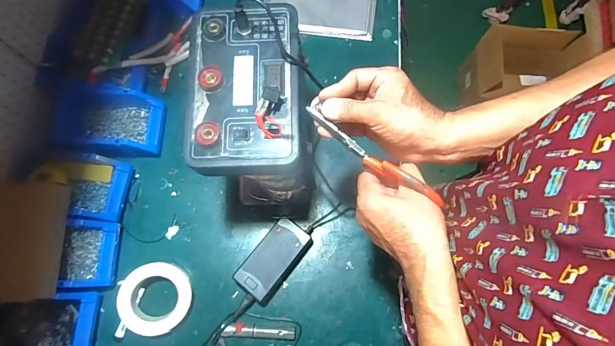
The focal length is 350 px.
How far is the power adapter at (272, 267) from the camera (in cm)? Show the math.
Edge pixels: (298, 225), (246, 292)
True size: about 15.9 cm
Size in pixels = sqrt((298 - 246)^2 + (292 - 225)^2) = 85 px
Depth = focal length * true size / size in pixels = 350 * 15.9 / 85 = 65.5 cm
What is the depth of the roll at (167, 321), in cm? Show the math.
Edge pixels: (115, 299), (192, 299)
True size: about 13.5 cm
Size in pixels = 192 - 115 = 77 px
Depth = focal length * true size / size in pixels = 350 * 13.5 / 77 = 61.4 cm
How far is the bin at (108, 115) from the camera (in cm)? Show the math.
Edge pixels: (55, 110), (164, 131)
True size: about 21.9 cm
Size in pixels = sqrt((164 - 55)^2 + (131 - 110)^2) = 111 px
Depth = focal length * true size / size in pixels = 350 * 21.9 / 111 = 69.1 cm
